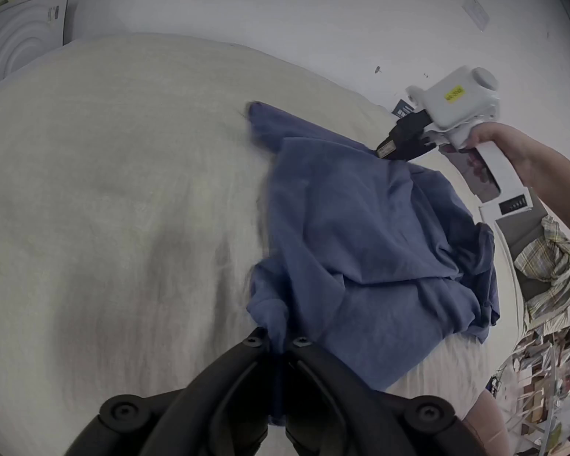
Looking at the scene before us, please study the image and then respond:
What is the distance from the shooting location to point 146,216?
118 millimetres

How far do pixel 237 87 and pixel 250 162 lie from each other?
0.196 m

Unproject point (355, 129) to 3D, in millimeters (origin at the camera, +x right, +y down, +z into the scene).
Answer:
(144, -198, 379)

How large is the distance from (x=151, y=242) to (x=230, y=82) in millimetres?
307

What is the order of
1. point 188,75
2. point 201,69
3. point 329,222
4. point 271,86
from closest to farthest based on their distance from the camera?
1. point 329,222
2. point 188,75
3. point 201,69
4. point 271,86

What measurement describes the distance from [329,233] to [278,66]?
0.648m

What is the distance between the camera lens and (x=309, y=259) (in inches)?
5.35

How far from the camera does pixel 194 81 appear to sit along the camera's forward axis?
248 mm

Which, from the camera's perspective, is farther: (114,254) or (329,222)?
(329,222)

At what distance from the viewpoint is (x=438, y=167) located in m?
0.627

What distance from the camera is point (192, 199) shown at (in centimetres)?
14.0

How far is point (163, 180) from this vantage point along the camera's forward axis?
13.8 cm

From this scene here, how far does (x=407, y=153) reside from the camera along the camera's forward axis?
296mm

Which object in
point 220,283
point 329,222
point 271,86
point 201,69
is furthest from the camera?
point 271,86

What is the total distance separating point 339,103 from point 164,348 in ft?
1.931

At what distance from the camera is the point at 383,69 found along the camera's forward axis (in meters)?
0.804

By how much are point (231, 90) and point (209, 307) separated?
0.983ft

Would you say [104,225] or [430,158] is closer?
[104,225]

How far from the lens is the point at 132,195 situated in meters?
0.121

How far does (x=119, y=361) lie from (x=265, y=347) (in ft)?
0.250

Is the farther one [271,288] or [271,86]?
[271,86]

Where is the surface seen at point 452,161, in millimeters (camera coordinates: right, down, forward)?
(960, -390, 919)

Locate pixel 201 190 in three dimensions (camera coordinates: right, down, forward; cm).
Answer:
(-6.2, -2.8, 14.8)
